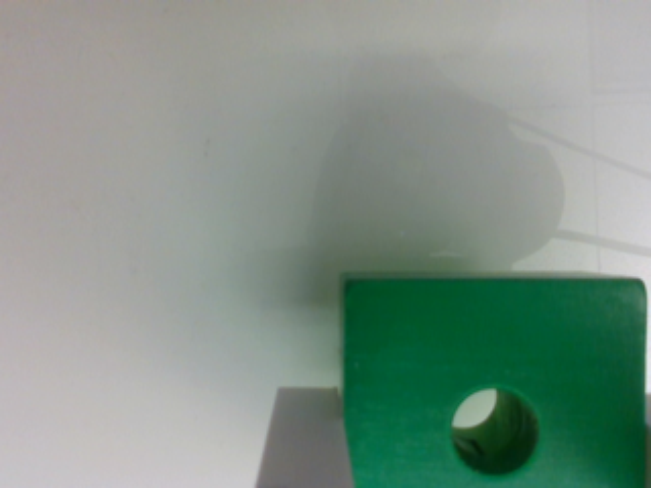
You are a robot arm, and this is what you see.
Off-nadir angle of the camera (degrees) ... 2
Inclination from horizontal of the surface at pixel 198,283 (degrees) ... 0
